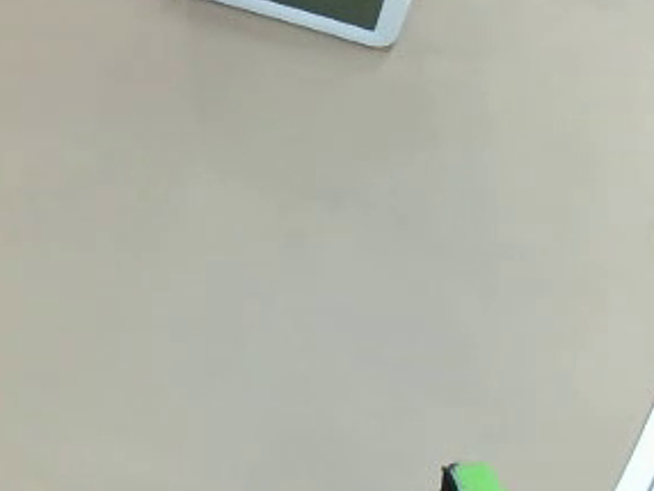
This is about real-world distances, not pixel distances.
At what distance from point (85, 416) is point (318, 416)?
12.3 centimetres

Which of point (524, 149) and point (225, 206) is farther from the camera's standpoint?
point (524, 149)

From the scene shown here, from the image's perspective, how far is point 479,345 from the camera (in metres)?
0.454

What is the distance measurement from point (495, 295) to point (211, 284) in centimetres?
15.9

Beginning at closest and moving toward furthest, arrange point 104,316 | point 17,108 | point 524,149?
point 104,316 < point 17,108 < point 524,149

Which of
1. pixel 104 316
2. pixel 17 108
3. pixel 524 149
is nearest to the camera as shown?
pixel 104 316

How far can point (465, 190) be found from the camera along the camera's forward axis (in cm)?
47.9

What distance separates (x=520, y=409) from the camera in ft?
1.464

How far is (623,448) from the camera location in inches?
17.62

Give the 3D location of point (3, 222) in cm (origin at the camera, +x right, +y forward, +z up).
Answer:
(-17.9, 43.7, 1.4)

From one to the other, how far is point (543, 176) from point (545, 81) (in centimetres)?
6.6

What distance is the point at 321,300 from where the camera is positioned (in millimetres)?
449

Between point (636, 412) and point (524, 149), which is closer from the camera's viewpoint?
point (636, 412)

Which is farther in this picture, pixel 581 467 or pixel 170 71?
pixel 170 71

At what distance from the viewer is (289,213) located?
461 mm

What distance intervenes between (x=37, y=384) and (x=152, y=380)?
0.062m

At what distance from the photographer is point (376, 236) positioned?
1.523 ft

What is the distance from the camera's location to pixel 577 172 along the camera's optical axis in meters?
0.494

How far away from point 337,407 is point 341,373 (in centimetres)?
1.9

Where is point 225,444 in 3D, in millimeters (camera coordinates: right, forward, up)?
(-51, 420, -103)

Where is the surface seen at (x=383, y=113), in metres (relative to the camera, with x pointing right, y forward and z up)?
(0.034, 0.487, 0.078)

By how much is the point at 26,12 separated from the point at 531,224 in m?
0.333

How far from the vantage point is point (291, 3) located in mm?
476
